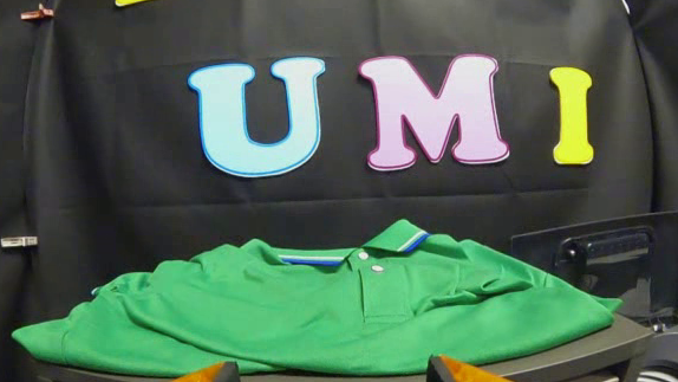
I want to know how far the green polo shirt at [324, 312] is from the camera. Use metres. 0.261 metres
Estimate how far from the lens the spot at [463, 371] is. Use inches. 5.0 inches
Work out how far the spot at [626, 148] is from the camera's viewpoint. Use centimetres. 93.0 centimetres
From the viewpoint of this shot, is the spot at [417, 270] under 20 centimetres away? No
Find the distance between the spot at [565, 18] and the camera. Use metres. 0.914 metres
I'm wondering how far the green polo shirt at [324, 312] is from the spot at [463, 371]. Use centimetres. 14.7 centimetres
